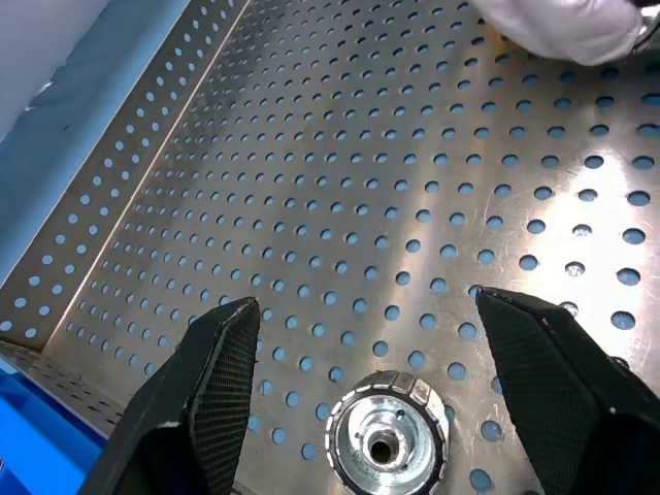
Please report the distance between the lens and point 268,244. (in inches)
Around 11.4 inches
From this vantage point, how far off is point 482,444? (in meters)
Around 0.176 meters
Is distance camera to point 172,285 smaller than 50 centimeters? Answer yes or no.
Yes
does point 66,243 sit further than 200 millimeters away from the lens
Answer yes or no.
Yes
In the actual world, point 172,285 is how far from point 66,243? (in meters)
Around 0.121 meters
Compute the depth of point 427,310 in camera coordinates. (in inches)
Around 8.6 inches
